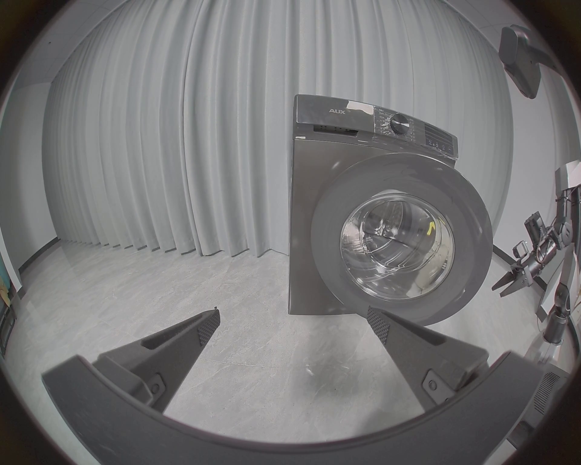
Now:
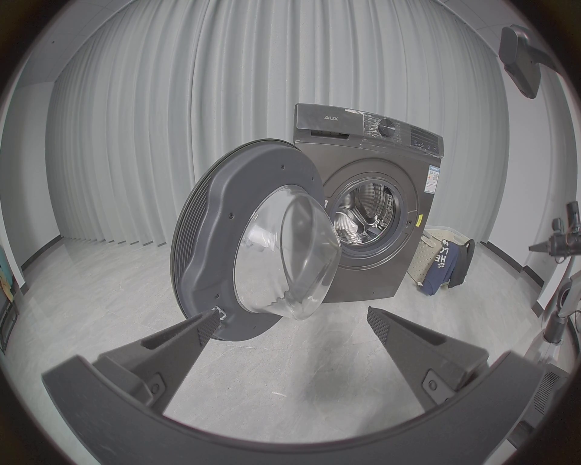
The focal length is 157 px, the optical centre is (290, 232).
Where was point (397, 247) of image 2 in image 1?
[406, 256]
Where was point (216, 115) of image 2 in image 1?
[210, 112]
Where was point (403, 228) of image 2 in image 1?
[413, 237]
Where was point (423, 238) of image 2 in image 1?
[433, 247]
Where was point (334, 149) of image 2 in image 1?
[341, 148]
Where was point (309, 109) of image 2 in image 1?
[311, 101]
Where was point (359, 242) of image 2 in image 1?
[363, 250]
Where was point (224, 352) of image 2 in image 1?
[219, 370]
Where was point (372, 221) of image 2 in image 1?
[377, 225]
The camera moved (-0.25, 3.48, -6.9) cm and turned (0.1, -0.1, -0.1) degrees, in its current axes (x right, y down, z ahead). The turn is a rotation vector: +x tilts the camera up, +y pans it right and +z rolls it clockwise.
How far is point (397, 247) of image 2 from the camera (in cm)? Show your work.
Match in image 1: (406, 256)
Lens distortion: too large to triangulate
Depth by eye ≈ 61.1 cm
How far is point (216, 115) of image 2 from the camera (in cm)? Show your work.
Match in image 1: (210, 112)
Lens distortion: too large to triangulate
Depth by eye ≈ 79.2 cm
